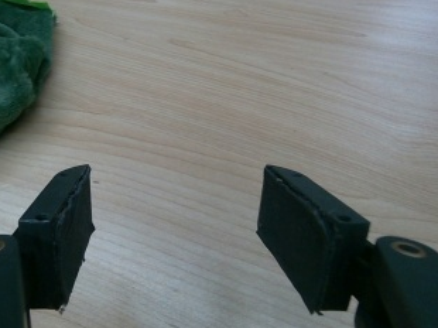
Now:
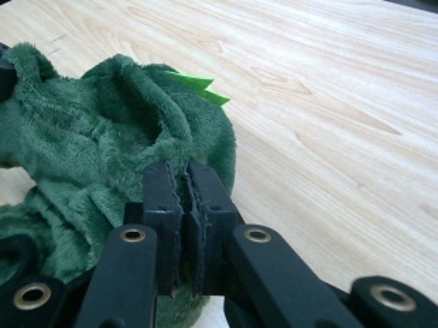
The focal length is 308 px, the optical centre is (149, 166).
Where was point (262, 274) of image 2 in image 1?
on the gripper
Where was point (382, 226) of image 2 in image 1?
[140, 59]
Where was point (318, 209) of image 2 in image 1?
[92, 62]
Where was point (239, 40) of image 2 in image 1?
out of view
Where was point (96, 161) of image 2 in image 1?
moved
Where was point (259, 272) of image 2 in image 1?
on the gripper
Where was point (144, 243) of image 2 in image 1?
on the gripper
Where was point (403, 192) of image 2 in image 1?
[156, 35]
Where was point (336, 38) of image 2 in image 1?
out of view
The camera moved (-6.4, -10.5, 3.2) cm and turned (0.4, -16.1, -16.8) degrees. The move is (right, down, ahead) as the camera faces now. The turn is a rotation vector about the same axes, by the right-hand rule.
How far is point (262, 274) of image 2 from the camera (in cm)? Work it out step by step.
Same point in image 1: it moves with the camera, so can't triangulate
Depth by eye ≈ 5.7 cm
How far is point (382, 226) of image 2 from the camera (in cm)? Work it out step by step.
Same point in image 1: (140, 59)
Lens distortion: small
With the camera's turn undone = (140, 59) rotated by (-0.4, 16.1, 16.8) degrees = (260, 72)
Parallax in y = 72 − 226 = -154 px
Pixels from centre = 72 − 166 = -94 px
Depth = (focal length × move down − pixels from centre × move ahead) ÷ parallax = (308 × (-10.5) − (-94) × 3.2) ÷ (-154) = (-3234 − (-300.8)) ÷ (-154) = -2933.2 ÷ (-154) = 19.0 cm
